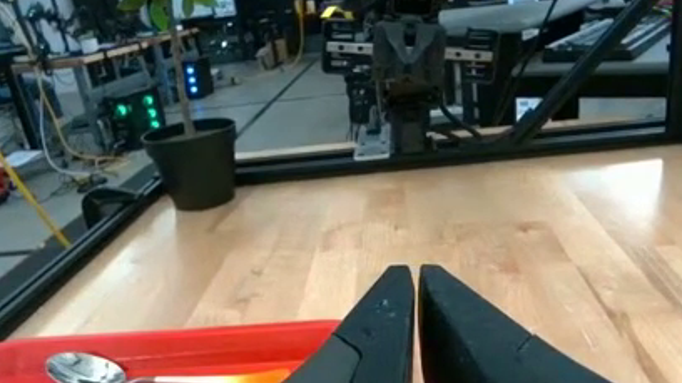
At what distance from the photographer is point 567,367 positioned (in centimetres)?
6.4

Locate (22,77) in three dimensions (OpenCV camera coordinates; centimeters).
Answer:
(-266.5, -95.1, 464.2)

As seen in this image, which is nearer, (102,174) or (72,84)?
(102,174)

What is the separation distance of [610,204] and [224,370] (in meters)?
0.42

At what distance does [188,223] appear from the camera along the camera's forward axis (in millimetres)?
679

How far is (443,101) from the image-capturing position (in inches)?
29.88

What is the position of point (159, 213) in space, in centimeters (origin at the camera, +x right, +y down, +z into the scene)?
(-23.9, 2.9, 72.5)

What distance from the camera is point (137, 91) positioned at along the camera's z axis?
509.0 cm

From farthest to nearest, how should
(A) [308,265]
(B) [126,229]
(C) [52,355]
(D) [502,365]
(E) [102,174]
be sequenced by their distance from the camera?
(E) [102,174] > (B) [126,229] > (A) [308,265] > (C) [52,355] > (D) [502,365]

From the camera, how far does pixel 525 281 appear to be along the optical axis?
445mm

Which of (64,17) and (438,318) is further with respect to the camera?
(64,17)

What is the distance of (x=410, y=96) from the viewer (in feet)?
2.43

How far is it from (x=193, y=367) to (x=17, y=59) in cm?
482.3

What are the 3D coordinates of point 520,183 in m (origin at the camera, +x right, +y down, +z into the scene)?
(0.220, -0.010, 0.656)

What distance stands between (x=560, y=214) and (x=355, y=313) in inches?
20.53

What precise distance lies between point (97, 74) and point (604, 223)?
534.7cm

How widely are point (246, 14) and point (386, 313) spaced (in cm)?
661.5

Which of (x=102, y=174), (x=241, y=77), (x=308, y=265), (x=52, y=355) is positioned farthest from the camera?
(x=241, y=77)

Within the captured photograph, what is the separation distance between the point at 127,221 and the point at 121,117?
4654 mm

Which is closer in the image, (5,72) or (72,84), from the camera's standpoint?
(5,72)

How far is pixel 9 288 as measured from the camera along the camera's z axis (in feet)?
8.60

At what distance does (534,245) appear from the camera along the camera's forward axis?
0.50 m

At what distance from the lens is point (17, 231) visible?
338.4 centimetres
